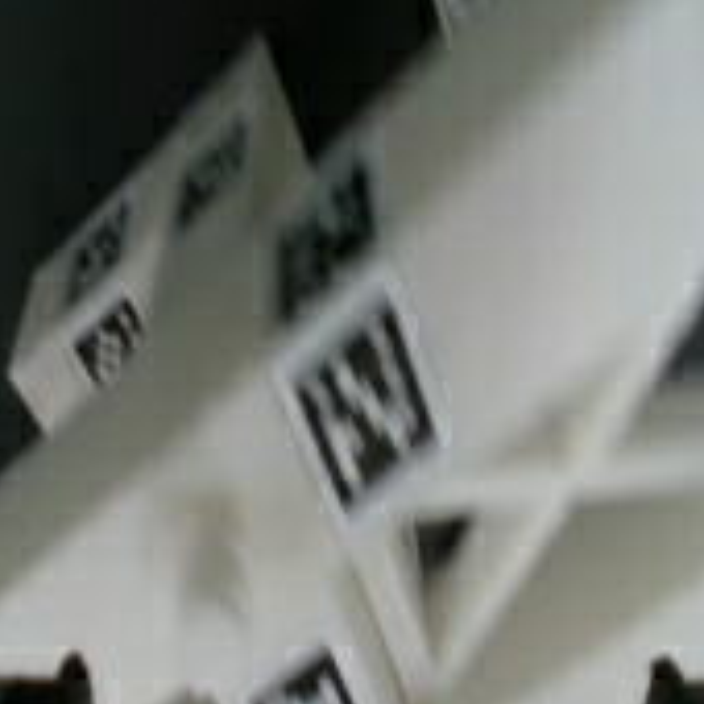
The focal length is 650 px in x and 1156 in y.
depth of pixel <449, 238>
Reply in plain English. Answer: Somewhere near 11.7 cm.
depth of pixel <60, 109>
Reply in plain English. Answer: Somewhere near 19.9 cm.
depth of pixel <614, 225>
Reply in plain English. Answer: Somewhere near 11.8 cm.
depth of pixel <432, 209>
Reply in plain English. Answer: Somewhere near 11.6 cm.
depth of pixel <606, 180>
Reply in plain English. Answer: Somewhere near 11.6 cm.
depth of pixel <126, 577>
Reply in plain English. Answer: Somewhere near 14.0 cm.
Is the gap between the camera and pixel <217, 31> smaller than 12 cm? Answer: No.
